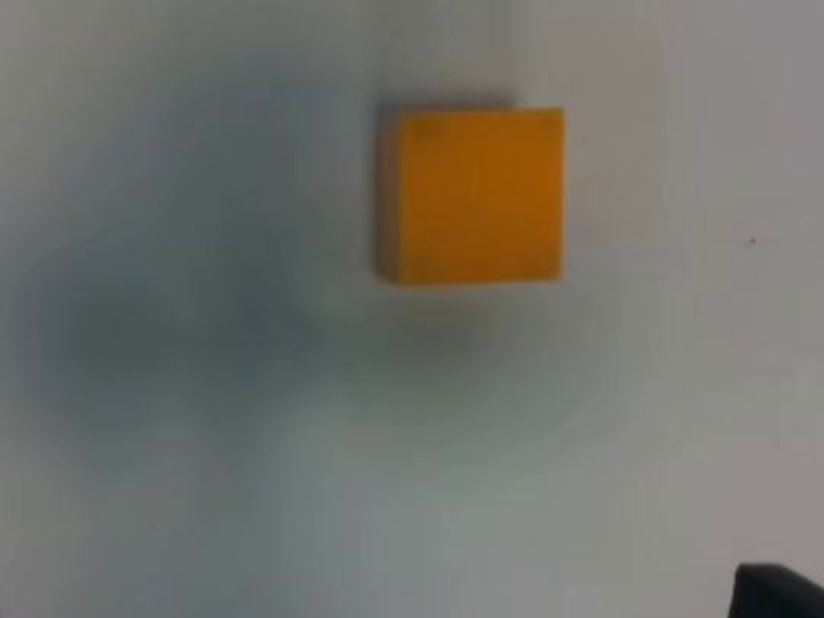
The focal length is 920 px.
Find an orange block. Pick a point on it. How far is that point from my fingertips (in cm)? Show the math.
Where the fingertips would meet: at (375, 596), depth: about 12.4 cm
Orange block: at (471, 186), depth: about 22.4 cm
Ahead = object depth - fingertip depth = 22.4 - 12.4 = 10.0 cm
Right of the fingertips: about 2.6 cm
Down from the fingertips: about -7.5 cm
Distance = sqrt(ahead^2 + right^2 + down^2) = sqrt(10.0^2 + 2.6^2 + (-7.5)^2) = 12.8 cm
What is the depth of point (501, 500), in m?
0.273
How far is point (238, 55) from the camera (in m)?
0.248
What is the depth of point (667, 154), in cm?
26.3
